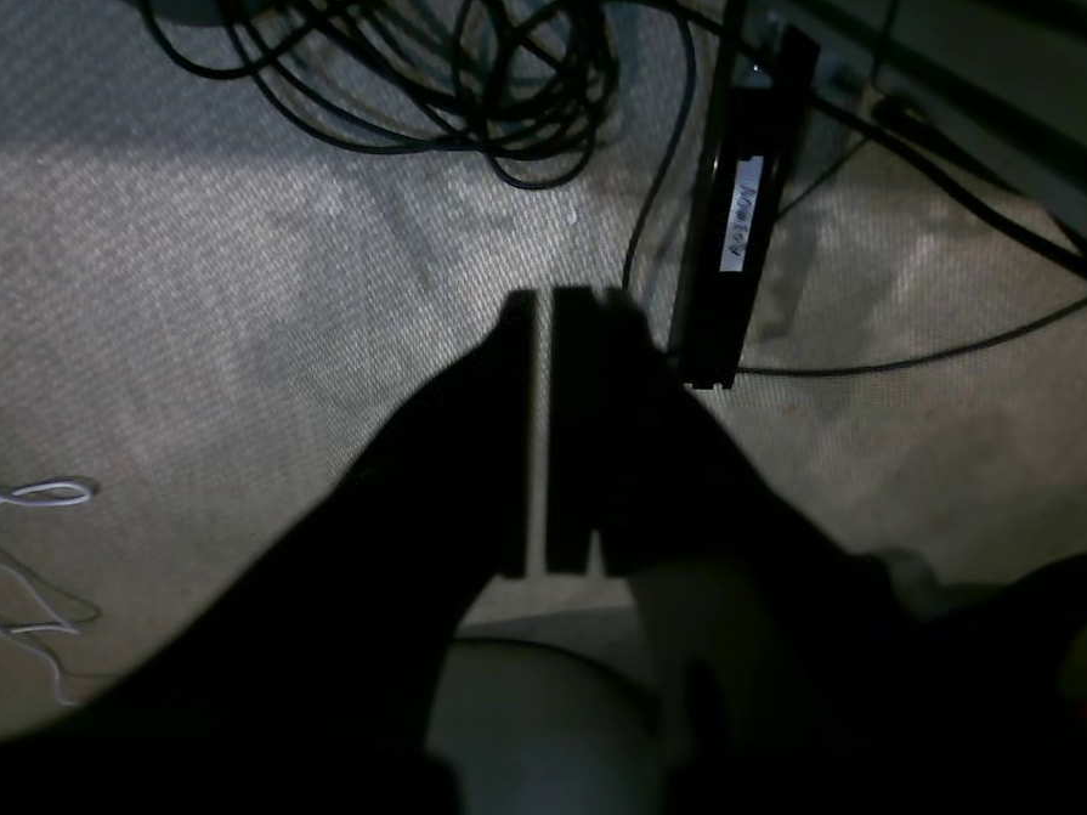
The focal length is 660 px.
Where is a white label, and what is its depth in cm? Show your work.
Location: (746, 181)
Edges: (730, 271), (751, 158)
Span in the image = √((751 - 730)² + (271 - 158)²) = 115 px
Actual span ≈ 10.5 cm
Distance from the camera = focal length · actual span / span in the image = 660 · 10.5 / 115 = 60.3 cm
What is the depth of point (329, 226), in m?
0.679
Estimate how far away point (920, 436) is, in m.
0.855
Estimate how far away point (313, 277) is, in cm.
71.3
